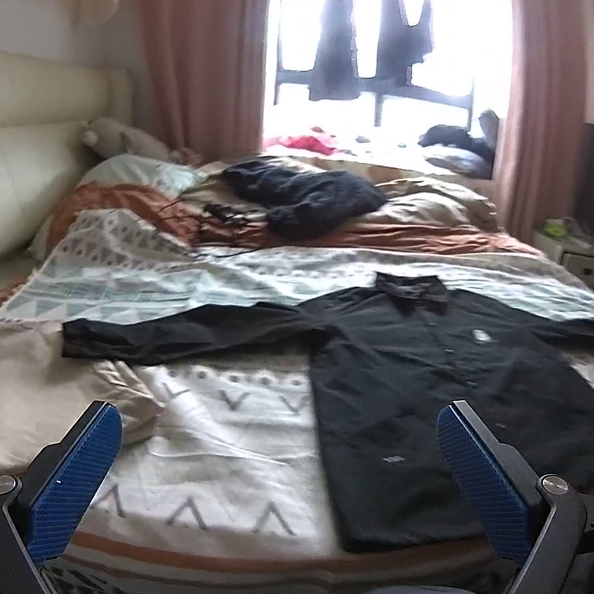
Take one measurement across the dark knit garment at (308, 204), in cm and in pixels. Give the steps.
Actual span ≈ 48.8 cm
Edge pixels: (235, 193), (367, 213)
Apparent span = √((367 - 235)² + (213 - 193)²) = 134 px
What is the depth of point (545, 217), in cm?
169.3
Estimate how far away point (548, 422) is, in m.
0.417
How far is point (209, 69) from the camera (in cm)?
158.7
